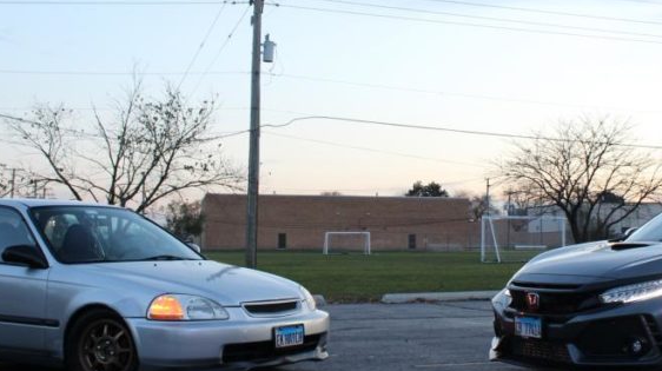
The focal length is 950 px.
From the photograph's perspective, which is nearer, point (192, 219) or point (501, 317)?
point (501, 317)

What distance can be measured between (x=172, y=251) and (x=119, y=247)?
543mm

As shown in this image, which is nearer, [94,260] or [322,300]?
[94,260]

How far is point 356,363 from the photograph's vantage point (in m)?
8.36

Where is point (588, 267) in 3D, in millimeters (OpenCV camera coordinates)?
(1758, 567, 6371)

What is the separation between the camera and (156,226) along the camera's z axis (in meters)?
8.69

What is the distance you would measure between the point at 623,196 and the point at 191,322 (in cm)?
5578

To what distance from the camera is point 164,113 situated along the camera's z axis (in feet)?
115

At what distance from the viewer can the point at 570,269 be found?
6476mm

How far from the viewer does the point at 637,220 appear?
68231 mm

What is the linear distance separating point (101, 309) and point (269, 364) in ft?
4.10

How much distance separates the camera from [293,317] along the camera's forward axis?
7.17 m

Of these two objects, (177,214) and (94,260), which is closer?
(94,260)

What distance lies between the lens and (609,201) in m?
59.7

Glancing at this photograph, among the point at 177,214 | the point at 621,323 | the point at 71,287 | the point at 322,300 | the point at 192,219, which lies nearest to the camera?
the point at 621,323

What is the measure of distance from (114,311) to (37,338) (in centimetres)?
79

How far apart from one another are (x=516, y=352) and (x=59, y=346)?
331cm

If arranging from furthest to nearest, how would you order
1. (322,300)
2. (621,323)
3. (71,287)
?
(322,300) → (71,287) → (621,323)

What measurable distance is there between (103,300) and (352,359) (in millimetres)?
2557

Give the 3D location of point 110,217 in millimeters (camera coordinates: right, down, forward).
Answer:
(-1842, 263, 8209)

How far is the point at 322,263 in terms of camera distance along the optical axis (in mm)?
41380

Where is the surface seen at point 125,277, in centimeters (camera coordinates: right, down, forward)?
(-147, 66, 707)

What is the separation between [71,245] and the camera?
7616 mm
